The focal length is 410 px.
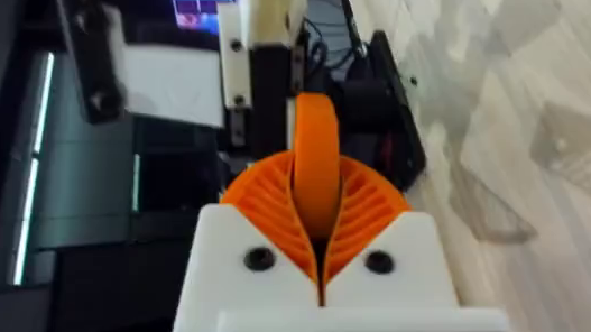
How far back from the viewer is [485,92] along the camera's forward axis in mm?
315

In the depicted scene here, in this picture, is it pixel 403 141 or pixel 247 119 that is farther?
pixel 403 141

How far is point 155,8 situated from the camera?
3060 mm

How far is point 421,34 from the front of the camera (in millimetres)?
412

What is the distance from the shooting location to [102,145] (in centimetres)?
297.4

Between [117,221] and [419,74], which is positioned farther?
[117,221]

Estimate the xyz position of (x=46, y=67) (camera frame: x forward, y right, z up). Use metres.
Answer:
(2.999, -1.779, 0.706)

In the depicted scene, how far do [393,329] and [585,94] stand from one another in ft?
0.640

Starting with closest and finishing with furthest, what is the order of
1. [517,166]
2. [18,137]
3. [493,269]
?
[517,166] → [493,269] → [18,137]

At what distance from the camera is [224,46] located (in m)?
0.280

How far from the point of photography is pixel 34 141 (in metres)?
2.782

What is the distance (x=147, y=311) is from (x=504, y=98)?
1549 millimetres

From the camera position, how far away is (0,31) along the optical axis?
8.988ft

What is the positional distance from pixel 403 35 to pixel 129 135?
114.90 inches

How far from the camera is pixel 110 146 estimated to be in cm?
298.9

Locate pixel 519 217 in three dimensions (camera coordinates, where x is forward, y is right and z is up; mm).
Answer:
(282, 157, -36)

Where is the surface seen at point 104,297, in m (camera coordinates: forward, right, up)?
(1.548, -0.698, -0.484)

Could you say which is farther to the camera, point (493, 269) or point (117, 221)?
point (117, 221)

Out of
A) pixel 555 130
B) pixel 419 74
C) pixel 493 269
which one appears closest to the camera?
pixel 555 130

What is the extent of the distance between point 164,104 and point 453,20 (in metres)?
0.259

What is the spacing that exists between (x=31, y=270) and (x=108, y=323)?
1.377 meters

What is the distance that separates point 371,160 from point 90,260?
147.6 cm

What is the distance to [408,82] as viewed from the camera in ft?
1.464
